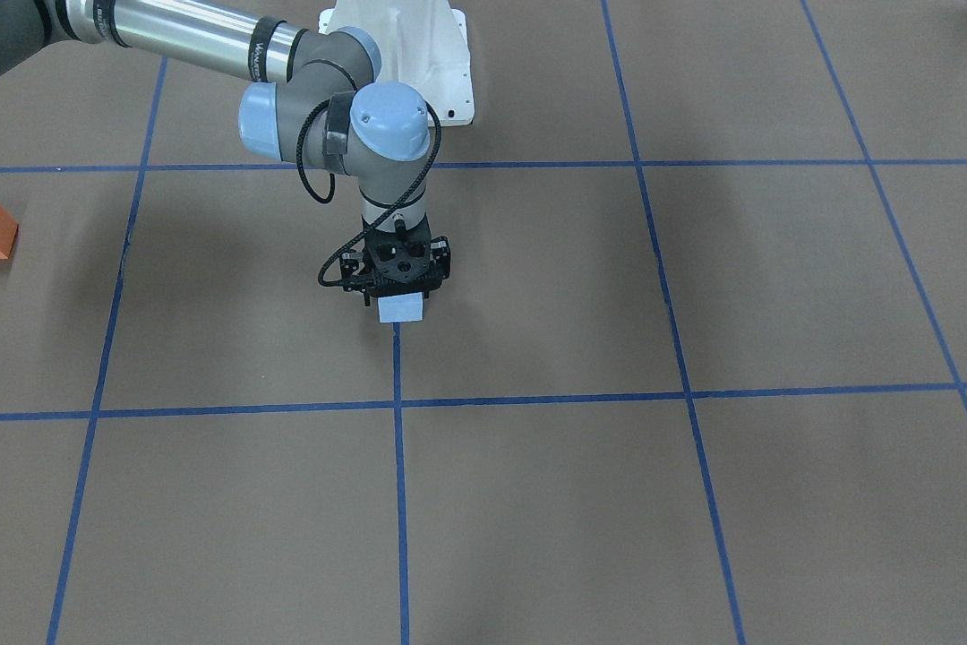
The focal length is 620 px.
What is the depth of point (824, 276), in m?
0.954
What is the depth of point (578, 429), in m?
0.832
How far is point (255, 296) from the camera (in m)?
0.888
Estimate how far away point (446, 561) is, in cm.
75.4
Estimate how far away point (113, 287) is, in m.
0.885
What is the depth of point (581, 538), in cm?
77.5
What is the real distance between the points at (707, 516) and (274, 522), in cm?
54.8
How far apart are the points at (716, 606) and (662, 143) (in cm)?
71.2
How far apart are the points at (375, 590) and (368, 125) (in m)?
0.528
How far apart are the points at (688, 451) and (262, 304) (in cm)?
62.1
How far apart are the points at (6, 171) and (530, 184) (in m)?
0.820
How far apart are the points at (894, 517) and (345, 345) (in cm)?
76.1
